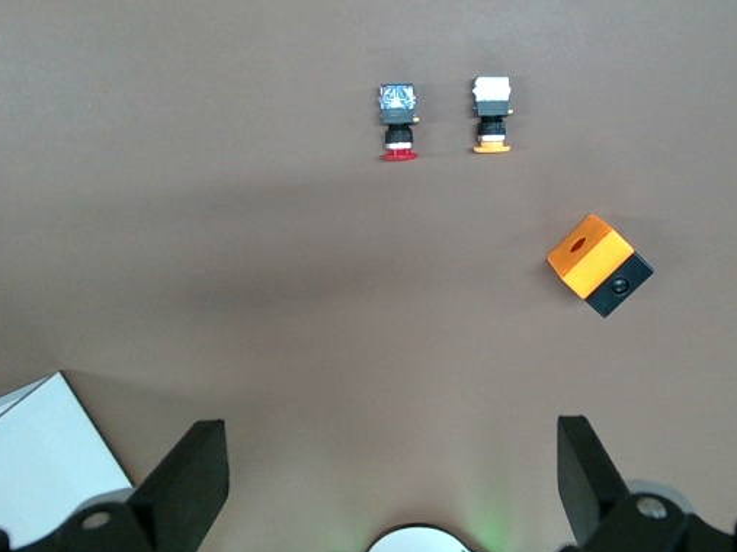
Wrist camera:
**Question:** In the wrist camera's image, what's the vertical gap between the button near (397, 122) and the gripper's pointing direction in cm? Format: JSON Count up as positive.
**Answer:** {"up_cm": 11.4}

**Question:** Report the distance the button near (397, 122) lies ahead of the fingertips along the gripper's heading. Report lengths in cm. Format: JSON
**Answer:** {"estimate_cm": 42.6}

